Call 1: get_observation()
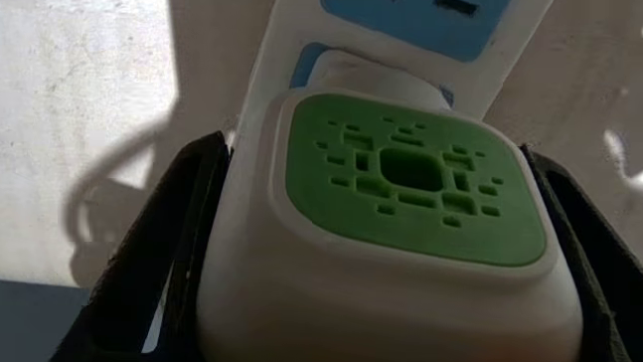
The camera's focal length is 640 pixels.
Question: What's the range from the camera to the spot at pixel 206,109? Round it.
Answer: 19 centimetres.

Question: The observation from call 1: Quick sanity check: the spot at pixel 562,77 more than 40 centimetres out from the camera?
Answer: No.

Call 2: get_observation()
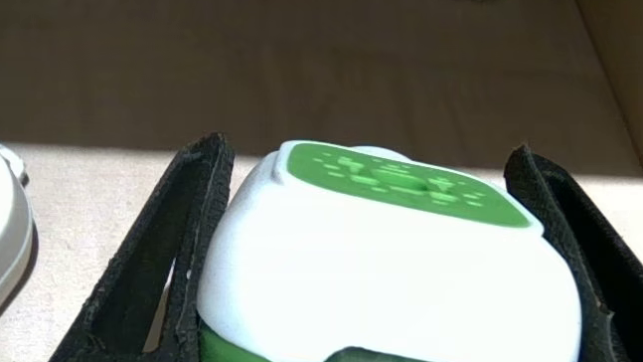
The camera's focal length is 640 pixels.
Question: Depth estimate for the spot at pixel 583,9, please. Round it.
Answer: 28 centimetres.

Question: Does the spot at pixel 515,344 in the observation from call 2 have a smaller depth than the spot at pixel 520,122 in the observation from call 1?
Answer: Yes.

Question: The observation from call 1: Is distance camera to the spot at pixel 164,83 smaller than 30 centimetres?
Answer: Yes.

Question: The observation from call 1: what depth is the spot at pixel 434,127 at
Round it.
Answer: 10 centimetres.

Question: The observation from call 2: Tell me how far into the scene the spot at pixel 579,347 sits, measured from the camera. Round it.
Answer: 8 centimetres.

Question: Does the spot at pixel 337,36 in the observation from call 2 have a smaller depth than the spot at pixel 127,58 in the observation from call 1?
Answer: No.

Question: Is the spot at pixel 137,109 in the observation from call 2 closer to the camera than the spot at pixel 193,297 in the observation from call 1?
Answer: No.

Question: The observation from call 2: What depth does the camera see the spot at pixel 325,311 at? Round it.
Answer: 7 centimetres.

